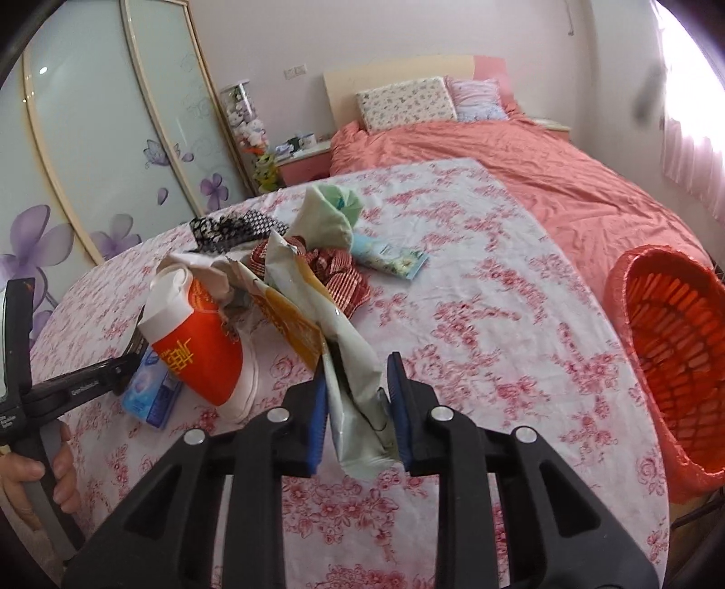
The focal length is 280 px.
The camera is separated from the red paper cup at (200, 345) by 5 inches.
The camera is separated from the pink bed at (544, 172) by 35 inches.
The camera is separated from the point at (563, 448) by 4 inches.
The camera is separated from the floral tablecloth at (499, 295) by 7 inches.
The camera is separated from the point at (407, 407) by 3 inches.
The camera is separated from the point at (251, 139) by 71 inches.
